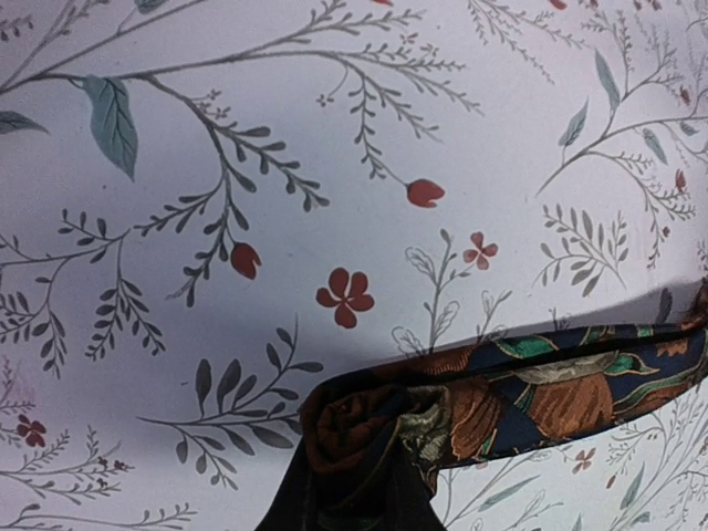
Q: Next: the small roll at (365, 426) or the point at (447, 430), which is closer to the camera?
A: the small roll at (365, 426)
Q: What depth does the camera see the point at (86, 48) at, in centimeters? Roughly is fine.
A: 9 centimeters
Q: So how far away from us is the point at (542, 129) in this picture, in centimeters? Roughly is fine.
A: 12 centimeters
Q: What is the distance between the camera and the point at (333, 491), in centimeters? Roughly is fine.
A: 7 centimeters
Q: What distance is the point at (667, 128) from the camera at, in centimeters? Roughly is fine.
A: 13 centimeters
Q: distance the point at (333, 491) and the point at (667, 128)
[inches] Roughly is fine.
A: 8 inches
